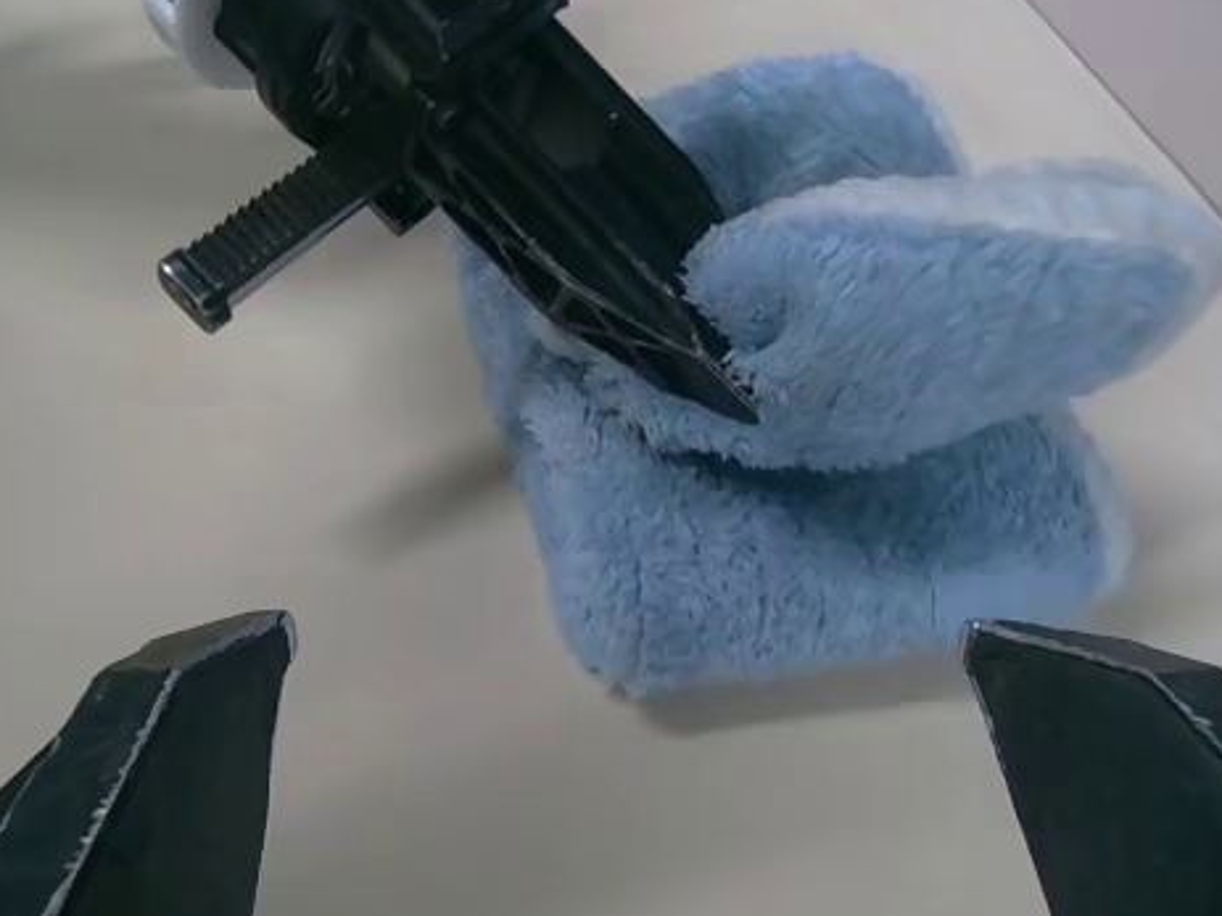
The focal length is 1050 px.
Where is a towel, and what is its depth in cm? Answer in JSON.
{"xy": [917, 310], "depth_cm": 14.9}
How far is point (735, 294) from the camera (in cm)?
15.8
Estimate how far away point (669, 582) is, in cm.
19.4
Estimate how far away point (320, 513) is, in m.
0.21
